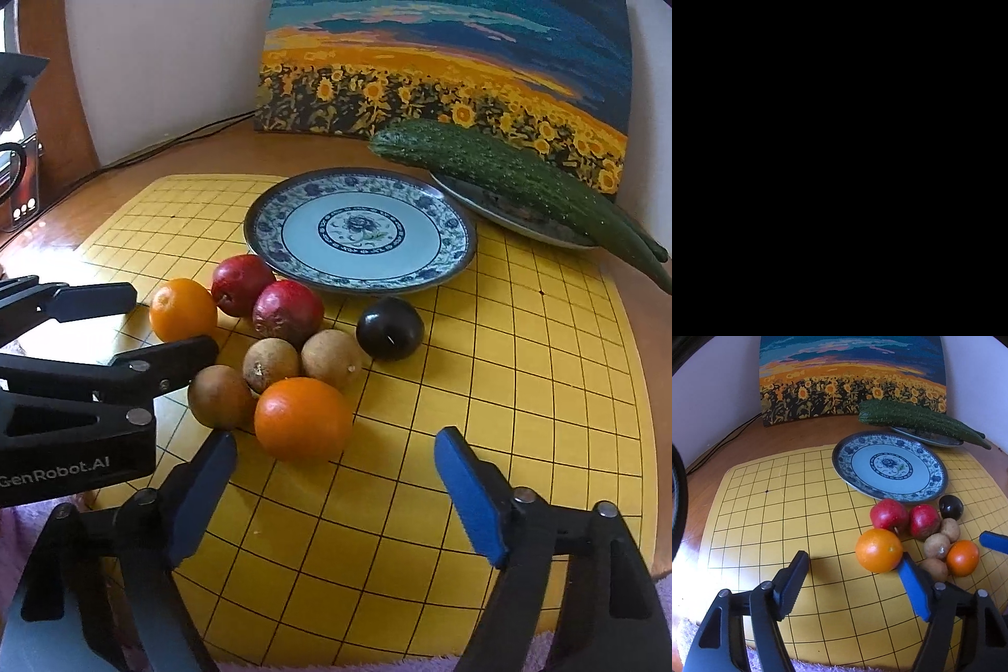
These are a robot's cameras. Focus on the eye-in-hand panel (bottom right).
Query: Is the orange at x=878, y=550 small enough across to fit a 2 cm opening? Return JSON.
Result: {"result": false}
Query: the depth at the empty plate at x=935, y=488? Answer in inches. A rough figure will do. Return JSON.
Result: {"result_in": 6}
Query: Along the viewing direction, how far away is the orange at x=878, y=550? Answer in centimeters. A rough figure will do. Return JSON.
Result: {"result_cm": 10}
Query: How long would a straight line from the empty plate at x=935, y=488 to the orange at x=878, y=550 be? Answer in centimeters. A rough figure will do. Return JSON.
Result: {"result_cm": 12}
